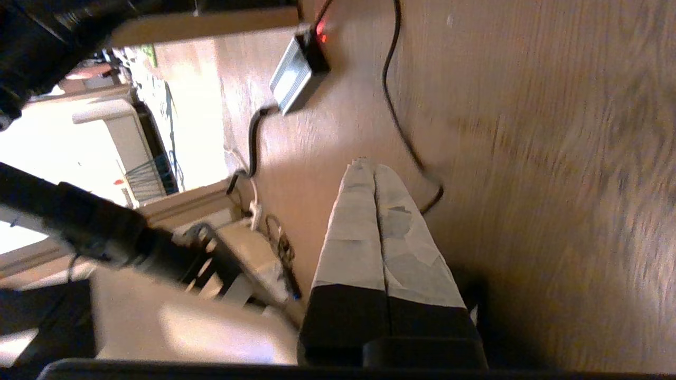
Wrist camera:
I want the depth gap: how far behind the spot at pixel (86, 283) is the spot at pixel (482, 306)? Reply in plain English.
About 13.3 inches.

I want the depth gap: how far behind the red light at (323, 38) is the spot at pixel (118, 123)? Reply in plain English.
About 94.3 inches.

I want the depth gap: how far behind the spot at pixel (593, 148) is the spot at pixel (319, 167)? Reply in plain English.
About 22.2 inches.

